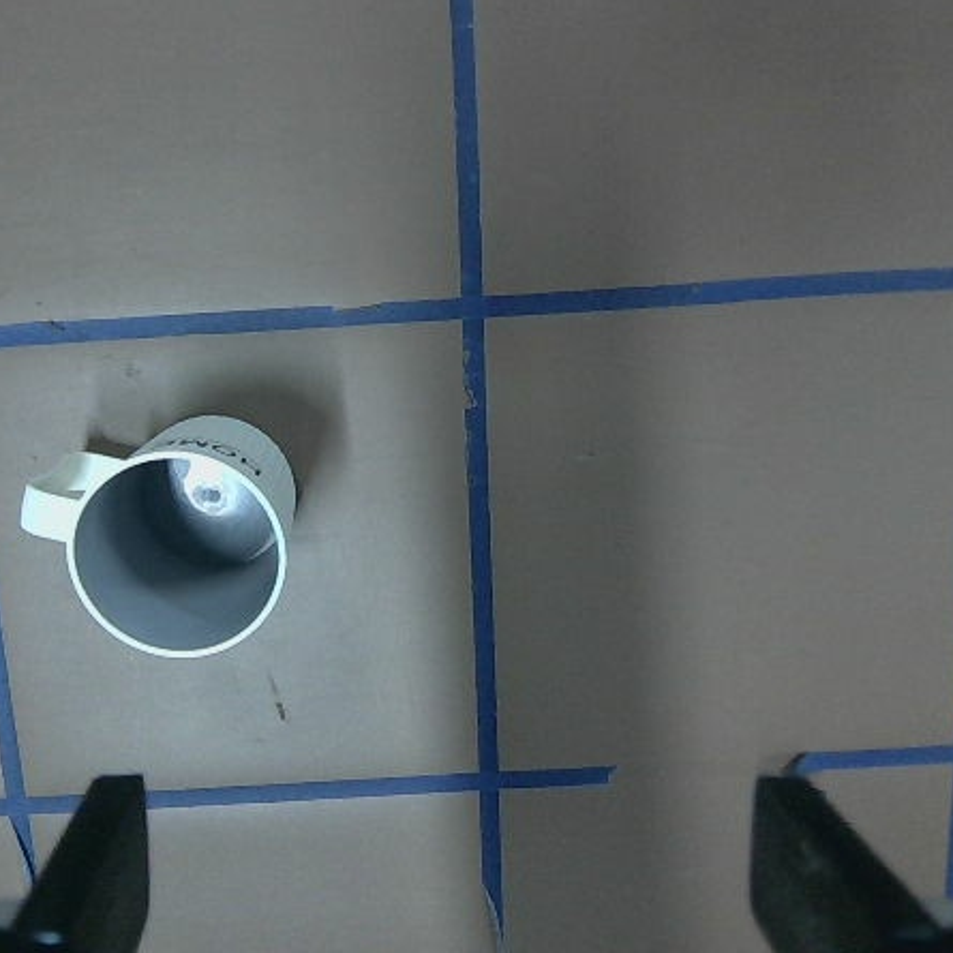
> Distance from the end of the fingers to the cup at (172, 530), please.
It measures 32.9 centimeters.
